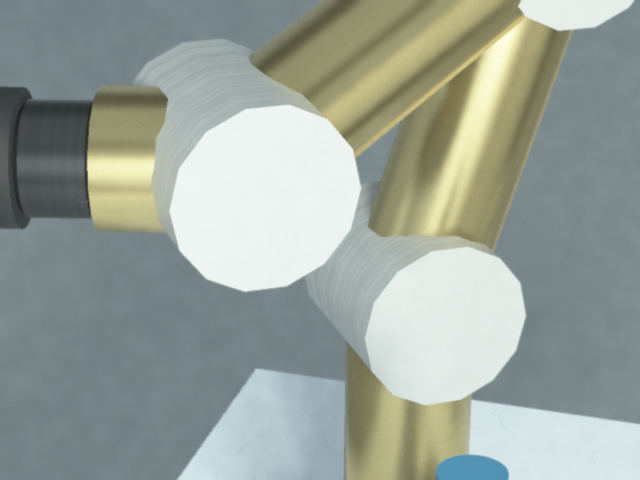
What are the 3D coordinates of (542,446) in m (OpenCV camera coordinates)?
(0.157, 0.146, 1.528)

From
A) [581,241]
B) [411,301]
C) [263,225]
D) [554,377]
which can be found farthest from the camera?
[581,241]

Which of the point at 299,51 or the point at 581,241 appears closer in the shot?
the point at 299,51

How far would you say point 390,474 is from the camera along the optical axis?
1308mm

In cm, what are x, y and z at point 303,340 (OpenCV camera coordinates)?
(-2.9, 17.6, 378.3)

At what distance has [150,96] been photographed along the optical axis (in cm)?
111.2

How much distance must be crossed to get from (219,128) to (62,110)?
0.103 meters

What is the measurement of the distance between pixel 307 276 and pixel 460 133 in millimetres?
153

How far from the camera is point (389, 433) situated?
51.04 inches

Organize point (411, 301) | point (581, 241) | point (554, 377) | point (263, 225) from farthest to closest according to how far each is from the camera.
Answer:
point (581, 241)
point (554, 377)
point (411, 301)
point (263, 225)

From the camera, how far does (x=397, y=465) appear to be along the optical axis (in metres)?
1.305

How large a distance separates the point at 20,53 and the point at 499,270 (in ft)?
13.280

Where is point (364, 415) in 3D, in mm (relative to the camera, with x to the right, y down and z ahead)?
(27, 106, 1302)

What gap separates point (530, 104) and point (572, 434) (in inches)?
15.01

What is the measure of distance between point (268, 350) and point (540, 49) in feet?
8.369

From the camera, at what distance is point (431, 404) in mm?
1290

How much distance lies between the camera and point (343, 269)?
4.173 ft

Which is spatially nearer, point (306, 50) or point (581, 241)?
point (306, 50)

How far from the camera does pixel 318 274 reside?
130.5 centimetres

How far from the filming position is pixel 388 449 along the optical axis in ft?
4.269

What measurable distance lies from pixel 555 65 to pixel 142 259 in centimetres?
289.4

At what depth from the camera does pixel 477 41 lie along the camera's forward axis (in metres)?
1.174
